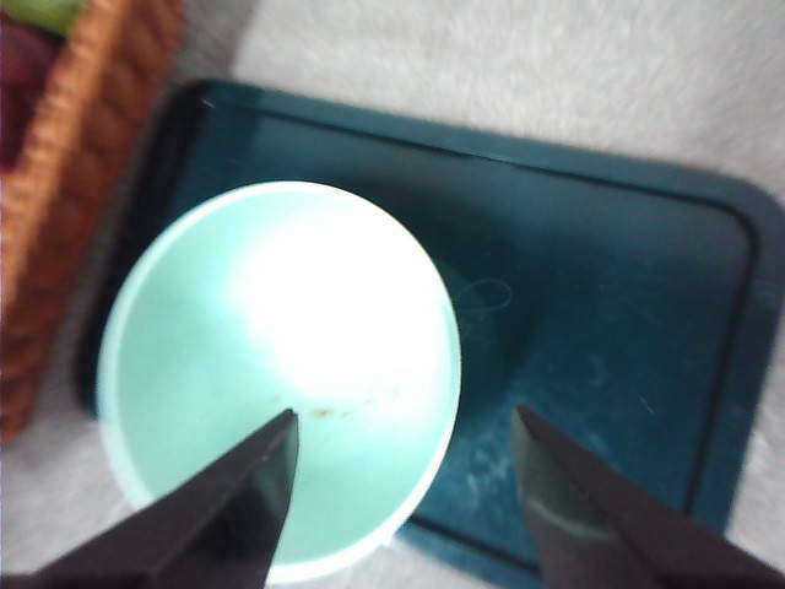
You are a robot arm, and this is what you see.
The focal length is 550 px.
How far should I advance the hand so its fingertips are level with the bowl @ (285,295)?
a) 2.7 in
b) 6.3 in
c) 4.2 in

c

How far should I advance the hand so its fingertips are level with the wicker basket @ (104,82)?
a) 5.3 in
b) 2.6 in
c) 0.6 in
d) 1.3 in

a

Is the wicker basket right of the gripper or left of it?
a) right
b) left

b

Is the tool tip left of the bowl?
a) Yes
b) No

b

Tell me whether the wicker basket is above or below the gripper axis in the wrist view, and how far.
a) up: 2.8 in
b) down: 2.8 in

a

